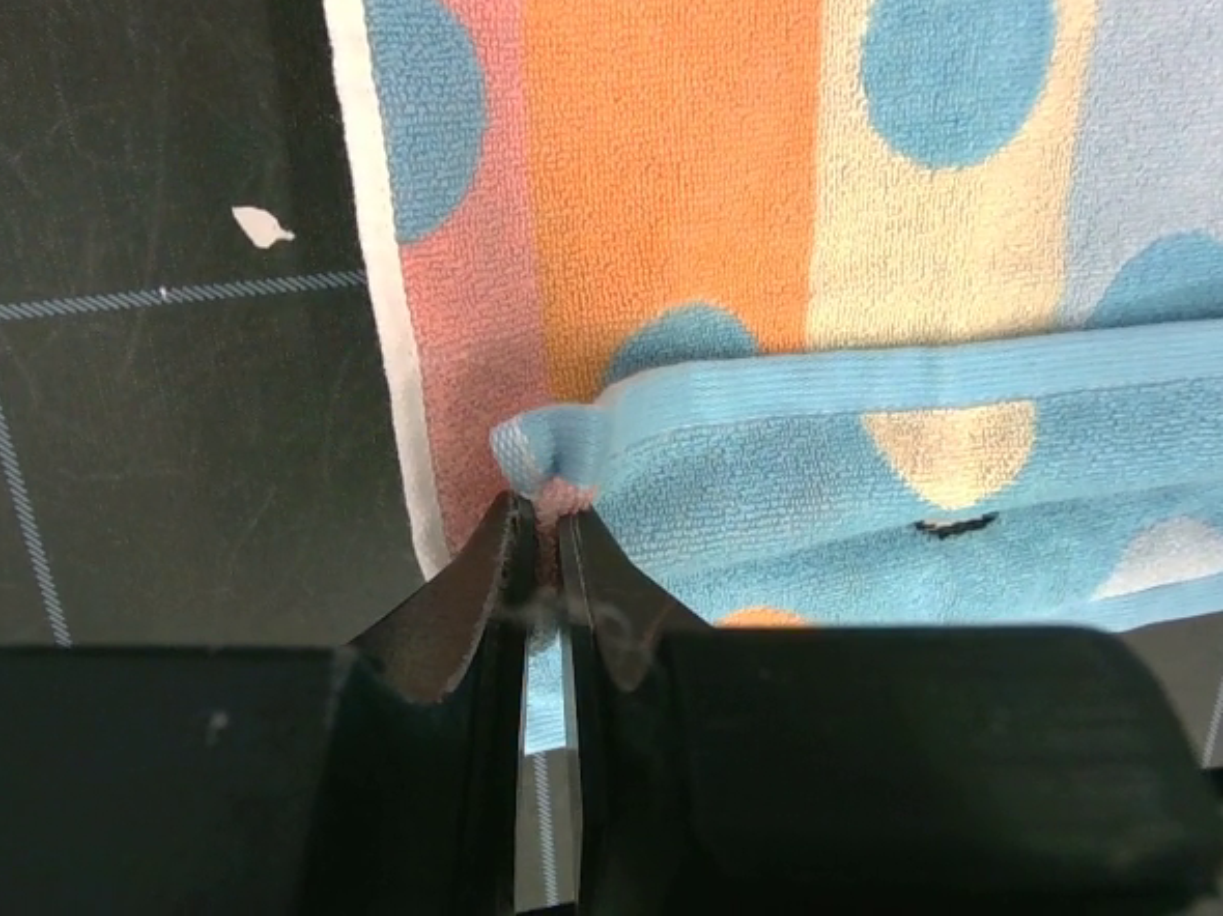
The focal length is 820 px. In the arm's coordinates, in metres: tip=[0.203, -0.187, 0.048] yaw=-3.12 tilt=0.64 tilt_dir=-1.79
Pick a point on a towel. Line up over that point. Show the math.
Towel: at (801, 237)
Where the gripper would land: (534, 502)
Offset right in the picture ~ 0.063 m
Offset up in the picture ~ 0.050 m
Picture right, in the arm's axes = (cos(yaw), sin(yaw)) = (cos(-3.12), sin(-3.12)) = (-1.000, -0.022)
Picture up, in the arm's axes = (-sin(yaw), cos(yaw)) = (0.022, -1.000)
Move = offset right * picture right + offset up * picture up = 0.063 * (-1.000, -0.022) + 0.050 * (0.022, -1.000) = (-0.062, -0.051) m
Goal = tip + move = (0.203, -0.187) + (-0.062, -0.051) = (0.141, -0.238) m
Length of the move = sqrt((-0.062)**2 + (-0.051)**2) = 0.080 m
Lined up before moving (within 0.02 m)? 0.080 >= 0.02, so no
